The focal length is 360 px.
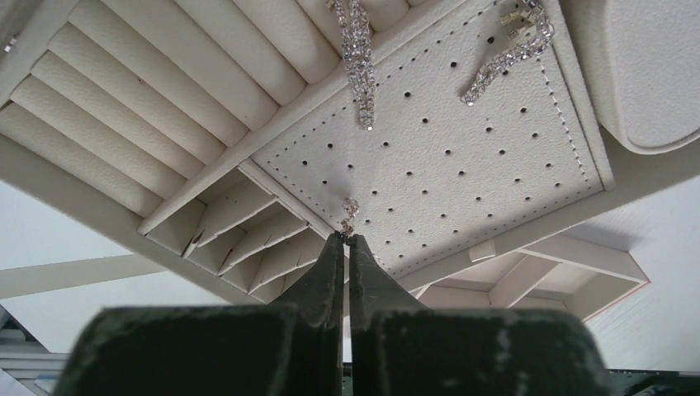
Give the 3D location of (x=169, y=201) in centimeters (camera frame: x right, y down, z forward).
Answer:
(-7.5, 0.1, 14.5)

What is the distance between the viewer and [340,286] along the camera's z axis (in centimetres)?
9.2

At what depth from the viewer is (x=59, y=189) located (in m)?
0.13

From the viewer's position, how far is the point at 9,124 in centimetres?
12.2

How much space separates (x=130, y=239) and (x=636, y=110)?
0.19m

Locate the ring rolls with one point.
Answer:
(165, 91)

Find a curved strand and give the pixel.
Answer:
[503,62]

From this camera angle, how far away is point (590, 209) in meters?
0.14

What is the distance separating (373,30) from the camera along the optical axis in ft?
0.35

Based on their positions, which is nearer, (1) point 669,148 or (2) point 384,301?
(2) point 384,301

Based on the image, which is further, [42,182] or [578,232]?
[578,232]

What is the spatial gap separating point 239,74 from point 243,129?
0.02 metres

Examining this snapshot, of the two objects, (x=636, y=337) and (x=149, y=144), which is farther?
(x=636, y=337)

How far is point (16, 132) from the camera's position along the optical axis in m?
0.12

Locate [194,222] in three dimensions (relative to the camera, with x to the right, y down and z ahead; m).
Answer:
(-0.078, 0.011, 0.174)

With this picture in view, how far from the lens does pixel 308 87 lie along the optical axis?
0.12 meters

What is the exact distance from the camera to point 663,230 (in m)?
0.28

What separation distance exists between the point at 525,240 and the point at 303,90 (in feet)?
0.36

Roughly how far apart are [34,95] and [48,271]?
5.9cm
